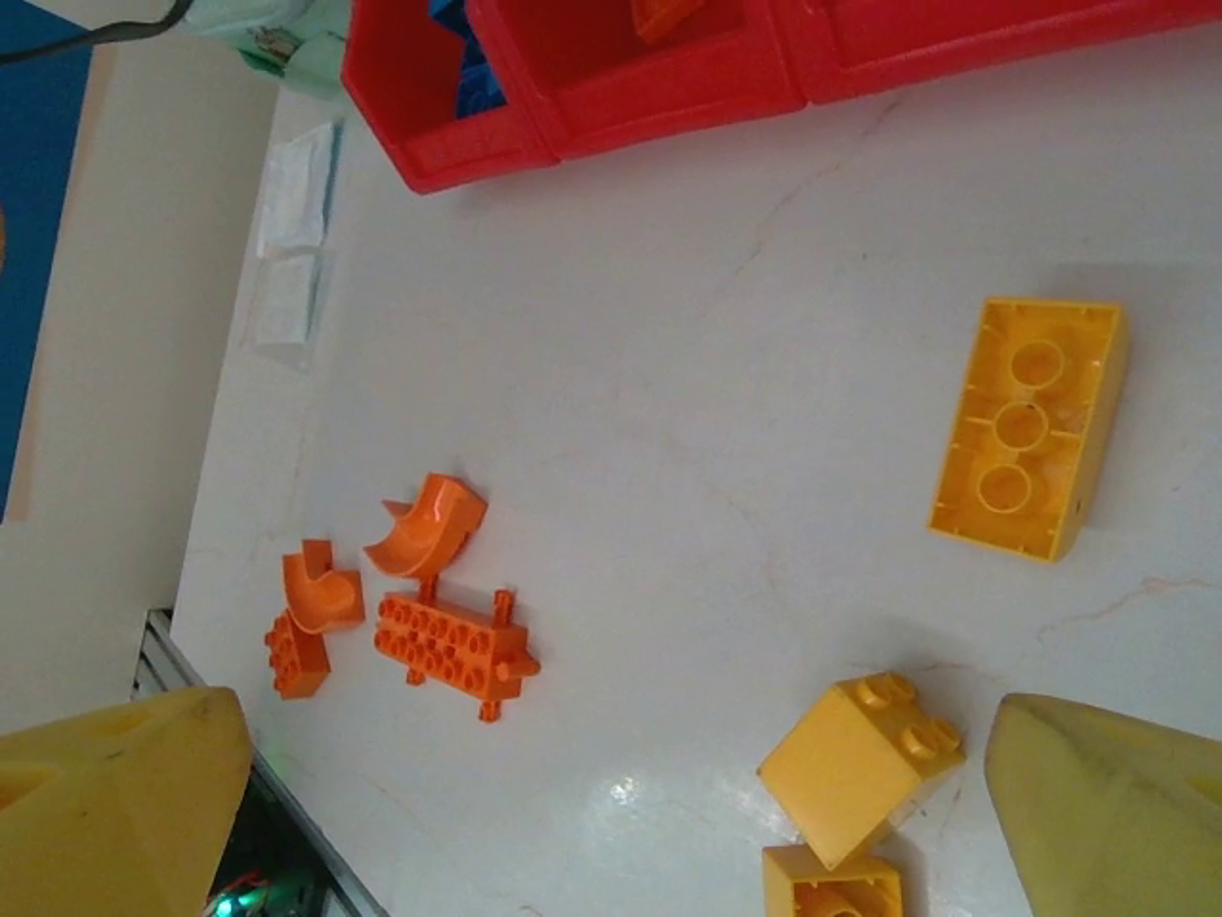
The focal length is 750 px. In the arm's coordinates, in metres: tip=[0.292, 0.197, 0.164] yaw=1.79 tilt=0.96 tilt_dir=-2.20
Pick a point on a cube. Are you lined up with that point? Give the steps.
Cube: at (860, 763)
Spot straight below the gripper: (999, 663)
Error right in the image ≈ -0.026 m
Error up in the image ≈ -0.025 m
Image right, in the arm's axes = (cos(yaw), sin(yaw)) = (cos(1.79), sin(1.79)) = (-0.217, 0.976)
Image up, in the arm's axes = (-sin(yaw), cos(yaw)) = (-0.976, -0.217)
Move = error right · image right + error up · image up = -0.026 · (-0.217, 0.976) + (-0.025) · (-0.976, -0.217) = (0.030, -0.020) m
Goal = tip + move = (0.292, 0.197) + (0.030, -0.020) = (0.322, 0.177) m
Length of the move = √(0.030² + (-0.020)²) = 0.036 m
Lined up (within 0.02 m)? 0.036 ≥ 0.02, so no
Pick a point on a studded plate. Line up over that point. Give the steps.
Studded plate: at (455, 650)
Spot straight below the gripper: (999, 663)
Error right in the image ≈ -0.227 m
Error up in the image ≈ -0.007 m
Image right, in the arm's axes = (cos(yaw), sin(yaw)) = (cos(1.79), sin(1.79)) = (-0.217, 0.976)
Image up, in the arm's axes = (-sin(yaw), cos(yaw)) = (-0.976, -0.217)
Move = error right · image right + error up · image up = -0.227 · (-0.217, 0.976) + (-0.007) · (-0.976, -0.217) = (0.056, -0.220) m
Goal = tip + move = (0.292, 0.197) + (0.056, -0.220) = (0.348, -0.023) m
Length of the move = √(0.056² + (-0.220)²) = 0.227 m
Already lined up (within 0.02 m)? 0.227 ≥ 0.02, so no
